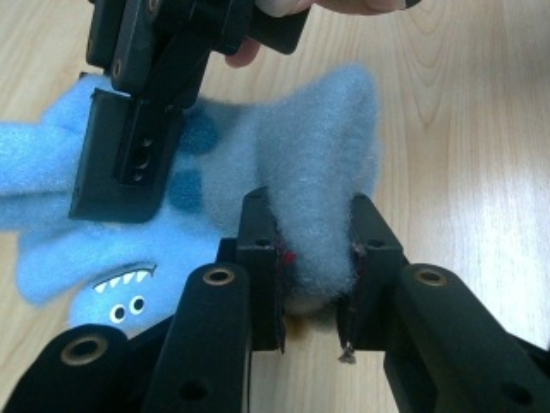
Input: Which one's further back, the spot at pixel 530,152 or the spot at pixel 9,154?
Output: The spot at pixel 530,152
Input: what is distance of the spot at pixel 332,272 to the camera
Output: 7.9 centimeters
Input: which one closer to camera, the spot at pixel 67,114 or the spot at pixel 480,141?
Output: The spot at pixel 67,114
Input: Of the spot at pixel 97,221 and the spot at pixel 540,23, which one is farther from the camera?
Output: The spot at pixel 540,23
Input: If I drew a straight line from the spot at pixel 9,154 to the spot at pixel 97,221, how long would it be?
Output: 2.8 centimeters
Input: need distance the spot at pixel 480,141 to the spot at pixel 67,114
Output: 20.0 centimeters
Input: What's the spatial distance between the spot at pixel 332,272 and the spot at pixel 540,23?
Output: 25.0 centimeters
